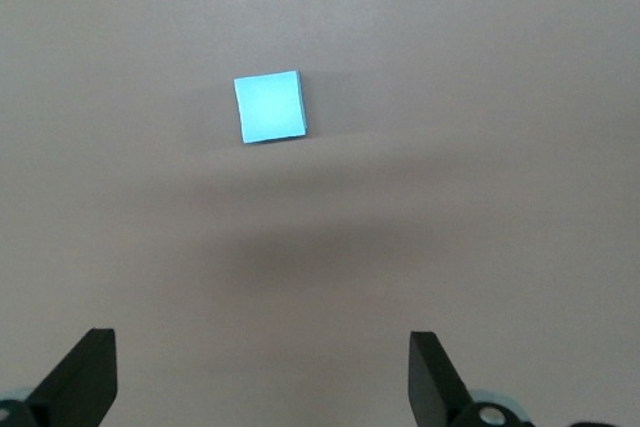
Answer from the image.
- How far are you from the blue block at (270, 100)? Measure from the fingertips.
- 31.9 cm
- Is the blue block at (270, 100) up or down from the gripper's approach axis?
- up
